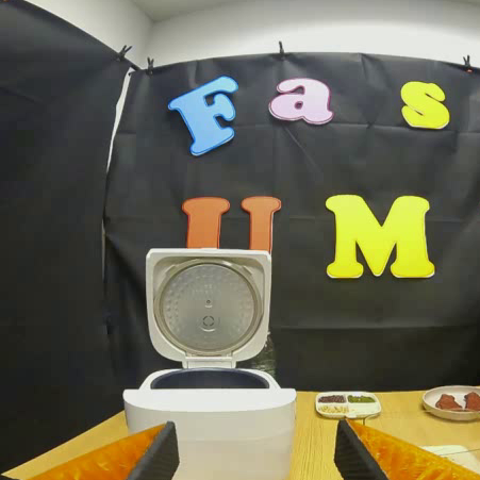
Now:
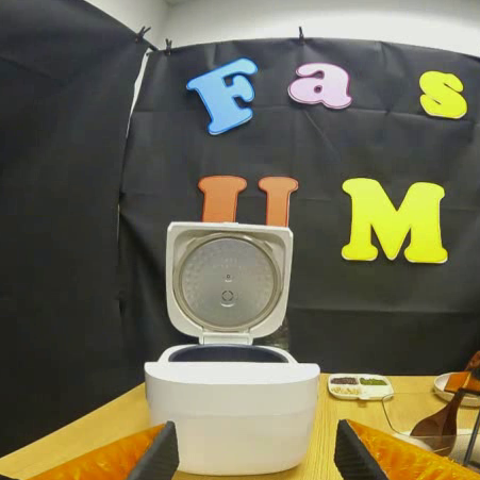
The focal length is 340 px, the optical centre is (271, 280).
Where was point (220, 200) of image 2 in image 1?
[204, 222]
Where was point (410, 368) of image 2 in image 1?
[399, 384]
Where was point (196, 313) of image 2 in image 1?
[178, 338]
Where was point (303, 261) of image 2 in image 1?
[287, 281]
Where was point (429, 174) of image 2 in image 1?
[413, 187]
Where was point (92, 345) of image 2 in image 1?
[81, 368]
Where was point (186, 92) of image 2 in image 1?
[168, 112]
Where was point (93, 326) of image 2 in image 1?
[81, 349]
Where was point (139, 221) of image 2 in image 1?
[124, 245]
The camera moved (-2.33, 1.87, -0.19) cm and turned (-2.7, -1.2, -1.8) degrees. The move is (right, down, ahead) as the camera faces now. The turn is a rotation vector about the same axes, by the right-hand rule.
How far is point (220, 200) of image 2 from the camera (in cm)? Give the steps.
Match in image 1: (204, 222)
Lens distortion: too large to triangulate
Estimated depth ≈ 105.2 cm
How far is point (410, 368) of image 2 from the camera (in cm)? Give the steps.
Match in image 1: (399, 384)
Lens distortion: too large to triangulate
Estimated depth ≈ 97.5 cm
